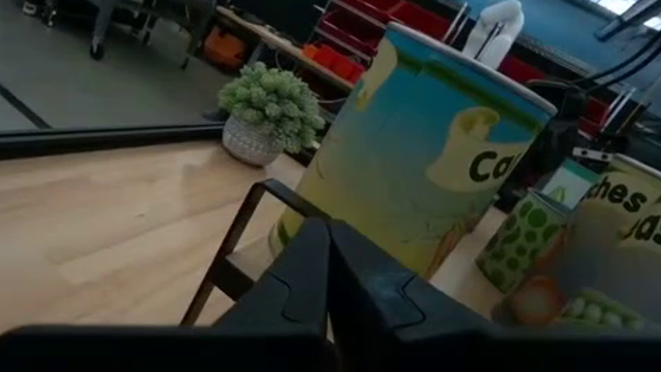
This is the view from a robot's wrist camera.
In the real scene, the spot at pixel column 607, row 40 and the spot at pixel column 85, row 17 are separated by 4.8 m, point to point.
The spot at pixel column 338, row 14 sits 3.8 m from the camera.
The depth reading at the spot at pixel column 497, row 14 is 2.3 m.
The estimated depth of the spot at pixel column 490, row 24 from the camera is 2.3 m.
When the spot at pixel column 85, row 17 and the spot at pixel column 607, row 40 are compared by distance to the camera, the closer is the spot at pixel column 85, row 17.
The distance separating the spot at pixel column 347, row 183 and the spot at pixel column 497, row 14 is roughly 2.4 m.
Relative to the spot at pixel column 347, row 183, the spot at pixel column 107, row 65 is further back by 3.1 m.
